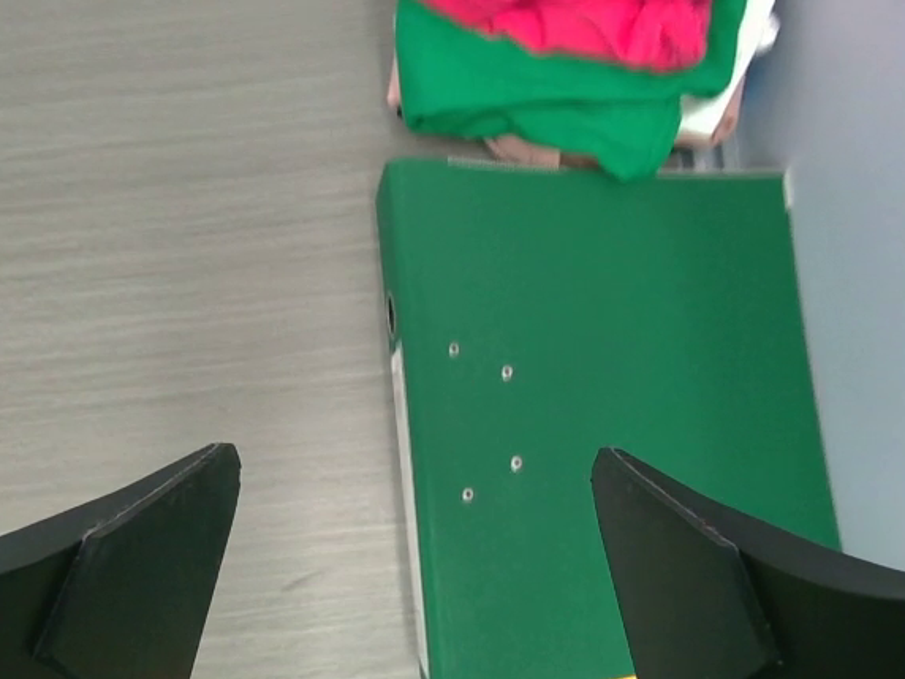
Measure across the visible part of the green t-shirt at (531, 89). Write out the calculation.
Actual size ≈ 18.5 cm
Opposite edges: (402, 89), (723, 89)
Apparent size = 723 - 402 = 321 px
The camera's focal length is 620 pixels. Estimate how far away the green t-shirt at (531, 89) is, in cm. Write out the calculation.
Distance from the camera = focal length × actual size / apparent size = 620 × 18.5 / 321 = 35.7 cm
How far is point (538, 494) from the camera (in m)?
0.356
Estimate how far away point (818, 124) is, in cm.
37.7
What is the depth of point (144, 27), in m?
0.449
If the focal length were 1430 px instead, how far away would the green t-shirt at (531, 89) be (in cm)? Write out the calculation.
Distance from the camera = focal length × actual size / apparent size = 1430 × 18.5 / 321 = 82.4 cm
